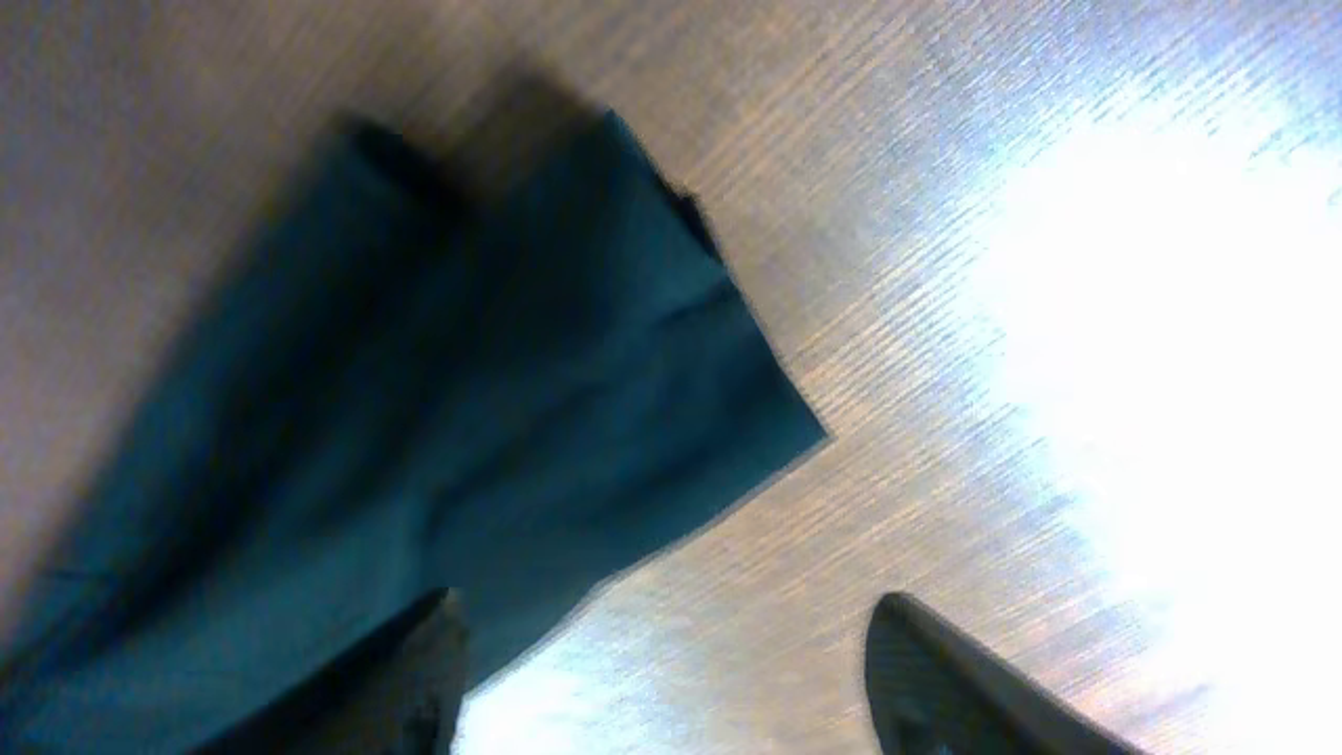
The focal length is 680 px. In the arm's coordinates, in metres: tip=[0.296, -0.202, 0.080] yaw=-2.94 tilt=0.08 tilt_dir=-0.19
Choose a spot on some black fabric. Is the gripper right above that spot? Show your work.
Black fabric: at (472, 399)
Going straight down, the gripper lands at: (690, 379)
Offset right in the image ≈ -0.058 m
Offset up in the image ≈ -0.008 m
Image right, in the arm's axes = (cos(yaw), sin(yaw)) = (cos(-2.94), sin(-2.94)) = (-0.980, -0.200)
Image up, in the arm's axes = (-sin(yaw), cos(yaw)) = (0.200, -0.980)
Move = offset right · image right + offset up · image up = -0.058 · (-0.980, -0.200) + (-0.008) · (0.200, -0.980) = (0.055, 0.019) m
New position = tip + move = (0.296, -0.202) + (0.055, 0.019) = (0.351, -0.183) m
Length of the move = √(0.055² + 0.019²) = 0.058 m
Lined up (within 0.02 m)? 0.058 ≥ 0.02, so no
